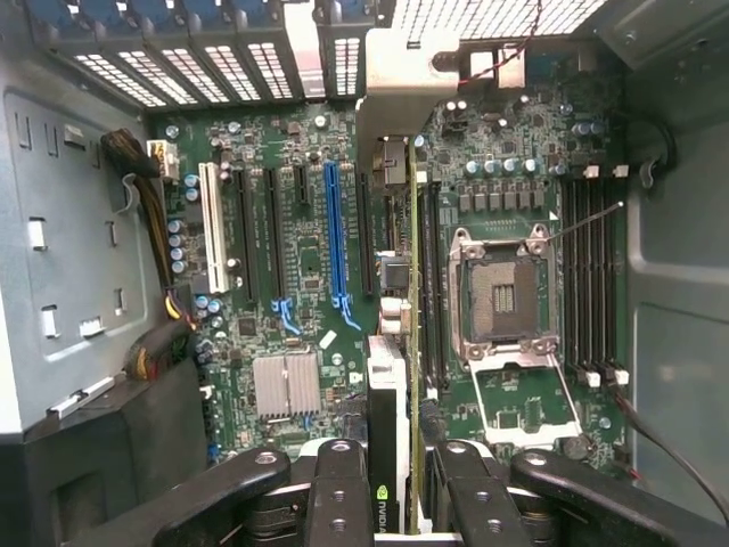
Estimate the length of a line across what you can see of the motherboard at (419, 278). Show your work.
True size ≈ 30.7 cm
Opposite edges: (193, 297), (623, 262)
Apparent size = sqrt((623 - 193)^2 + (297 - 262)^2) = 431 px
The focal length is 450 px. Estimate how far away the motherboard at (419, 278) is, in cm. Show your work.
Distance = focal length * true size / apparent size = 450 * 30.7 / 431 = 32.1 cm
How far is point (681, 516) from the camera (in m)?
0.079
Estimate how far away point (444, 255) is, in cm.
31.6
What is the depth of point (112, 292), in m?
0.248
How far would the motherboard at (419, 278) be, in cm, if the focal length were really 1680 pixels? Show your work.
Distance = focal length * true size / apparent size = 1680 * 30.7 / 431 = 119.7 cm
